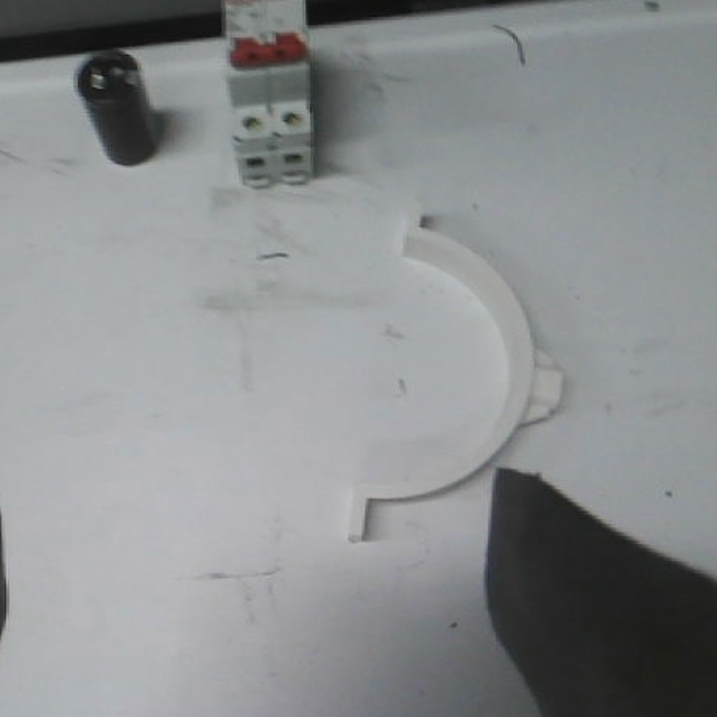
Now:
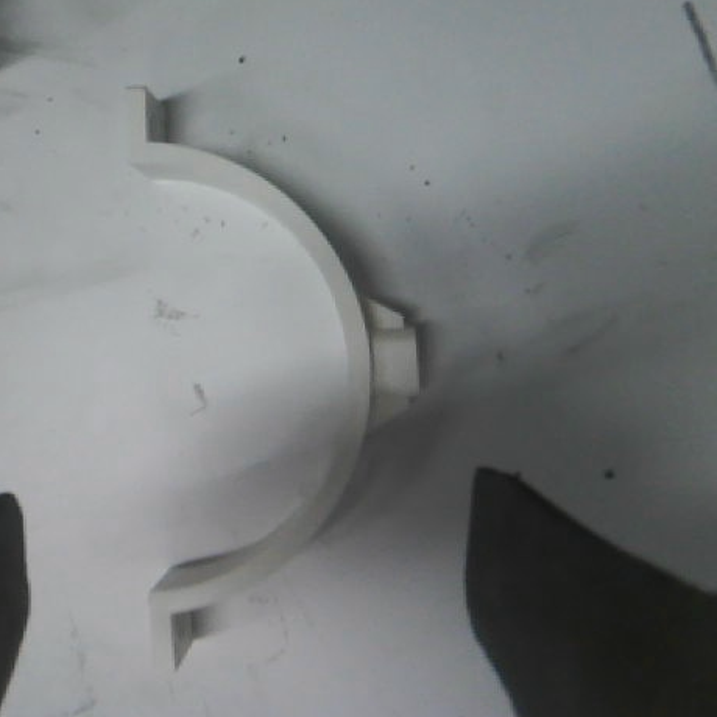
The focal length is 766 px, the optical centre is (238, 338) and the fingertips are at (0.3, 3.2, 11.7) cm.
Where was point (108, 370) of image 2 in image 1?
[344, 358]
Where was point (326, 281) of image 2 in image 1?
[502, 338]
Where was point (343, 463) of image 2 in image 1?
[493, 442]
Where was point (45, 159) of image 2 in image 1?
[337, 231]
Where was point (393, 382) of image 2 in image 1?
[543, 396]
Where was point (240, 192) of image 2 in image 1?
[461, 273]
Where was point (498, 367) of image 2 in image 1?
[605, 412]
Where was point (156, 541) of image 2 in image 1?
[350, 468]
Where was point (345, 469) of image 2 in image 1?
[494, 445]
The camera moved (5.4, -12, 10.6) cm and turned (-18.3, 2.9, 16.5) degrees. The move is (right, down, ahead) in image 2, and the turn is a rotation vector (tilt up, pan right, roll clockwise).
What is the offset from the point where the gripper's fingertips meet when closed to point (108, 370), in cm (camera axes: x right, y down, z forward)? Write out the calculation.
In image 1: (344, 358)
Lens distortion: small
With the camera's turn undone = (344, 358) rotated by (18.3, -2.9, -16.5) degrees = (274, 83)
Disparity in y = 83 - 370 = -287 px
Pixels from centre = 83 - 338 = -255 px
Depth = (focal length * move down - pixels from centre * move ahead) / disparity = (766 * (-12) - (-255) * 10.6) / (-287) = (-9192 - (-2703)) / (-287) = -6489 / (-287) = 22.6 cm
Right of the camera = (x - centre x) * depth / focal length = (108 - 238) * 22.6 / 766 = -3.8 cm
Down from the camera = (y - centre y) * depth / focal length = (370 - 338) * 22.6 / 766 = 0.9 cm
Offset = (right, down, depth) - fingertips = (-3.8, 0.9, 22.6) - (0.3, 3.2, 11.7) = (-4.1, -2.3, 10.9) cm
Between the fingers? no
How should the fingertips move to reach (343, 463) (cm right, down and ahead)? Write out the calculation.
In image 1: (493, 442)
Lens distortion: small
With the camera's turn undone = (493, 442) rotated by (18.3, -2.9, -16.5) degrees = (440, 126)
Disparity in y = 126 - 463 = -337 px
Pixels from centre = 126 - 338 = -212 px
Depth = (focal length * move down - pixels from centre * move ahead) / disparity = (766 * (-12) - (-212) * 10.6) / (-337) = (-9192 - (-2247.2)) / (-337) = -6944.8 / (-337) = 20.6 cm
Right of the camera = (x - centre x) * depth / focal length = (343 - 238) * 20.6 / 766 = 2.8 cm
Down from the camera = (y - centre y) * depth / focal length = (463 - 338) * 20.6 / 766 = 3.4 cm
Offset = (right, down, depth) - fingertips = (2.8, 3.4, 20.6) - (0.3, 3.2, 11.7) = (2.5, 0.2, 8.9) cm
Between the fingers? no
